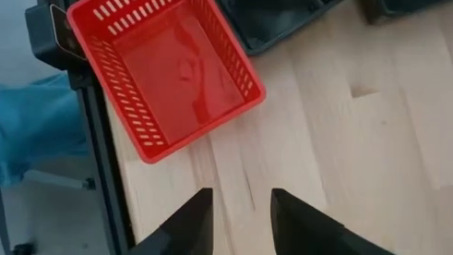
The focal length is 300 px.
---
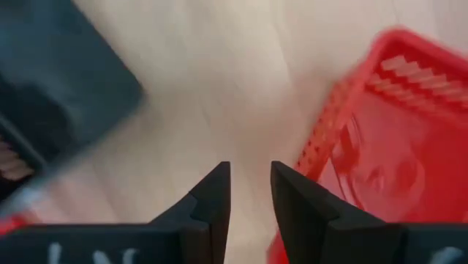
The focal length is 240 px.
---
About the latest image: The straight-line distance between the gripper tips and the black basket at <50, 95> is 13.8 centimetres.
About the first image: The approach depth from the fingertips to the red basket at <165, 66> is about 21.9 centimetres.
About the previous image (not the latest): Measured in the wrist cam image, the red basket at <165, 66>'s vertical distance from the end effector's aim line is 2.9 centimetres up.
